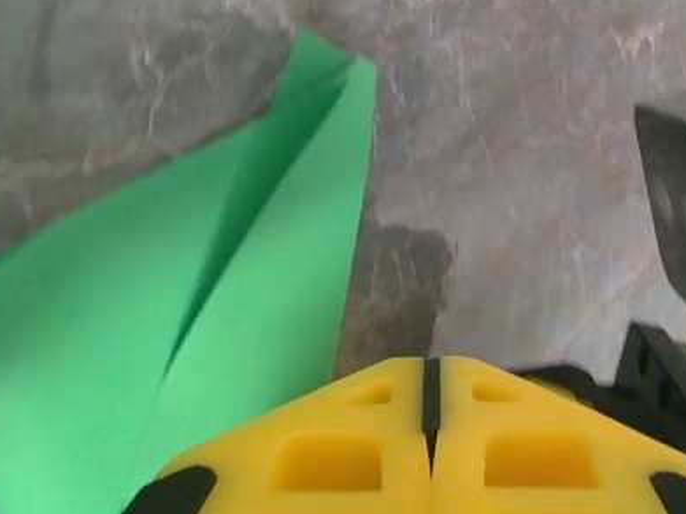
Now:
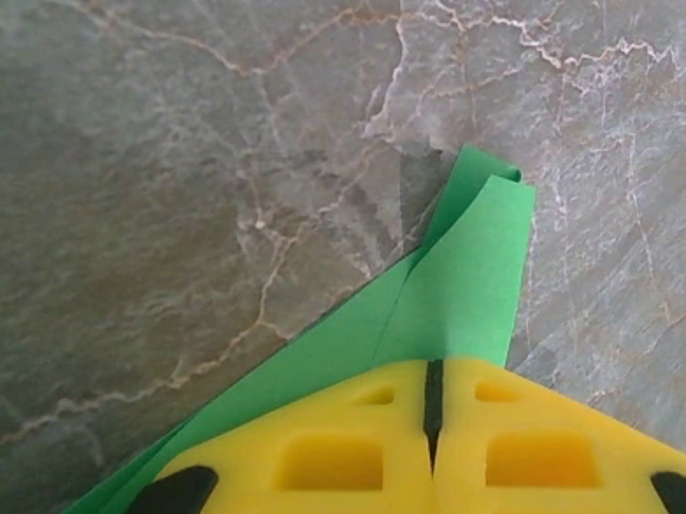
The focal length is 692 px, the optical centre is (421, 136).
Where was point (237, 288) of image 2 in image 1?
[131, 104]
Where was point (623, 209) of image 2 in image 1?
[458, 111]
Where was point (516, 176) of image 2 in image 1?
[355, 63]
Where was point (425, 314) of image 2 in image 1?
[281, 154]
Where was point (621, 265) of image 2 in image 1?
[462, 160]
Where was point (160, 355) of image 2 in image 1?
[74, 143]
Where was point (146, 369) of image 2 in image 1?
[63, 152]
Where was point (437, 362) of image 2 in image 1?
on the gripper
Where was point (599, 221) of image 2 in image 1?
[435, 116]
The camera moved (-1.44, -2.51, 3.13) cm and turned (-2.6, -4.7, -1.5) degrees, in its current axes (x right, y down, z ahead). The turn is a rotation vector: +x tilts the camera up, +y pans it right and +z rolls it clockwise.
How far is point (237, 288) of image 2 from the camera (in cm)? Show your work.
Match in image 1: (131, 104)
Lens distortion: small
Without the rotation = (131, 104) rotated by (2.6, 4.7, 1.5) degrees = (196, 67)
Disparity in y = 67 − 288 = -221 px
Pixels from centre = 67 − 136 = -69 px
Depth = (focal length × move down − pixels from centre × move ahead) / disparity = (692 × (-2.51) − (-69) × 3.13) / (-221) = (-1736.92 − (-215.97)) / (-221) = -1520.95 / (-221) = 6.9 cm
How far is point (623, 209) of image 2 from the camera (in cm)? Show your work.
Match in image 1: (458, 111)
Lens distortion: small
Without the rotation = (458, 111) rotated by (2.6, 4.7, 1.5) degrees = (517, 81)
Disparity in y = 81 − 209 = -128 px
Pixels from centre = 81 − 136 = -55 px
Depth = (focal length × move down − pixels from centre × move ahead) / disparity = (692 × (-2.51) − (-55) × 3.13) / (-128) = (-1736.92 − (-172.15)) / (-128) = -1564.77 / (-128) = 12.2 cm
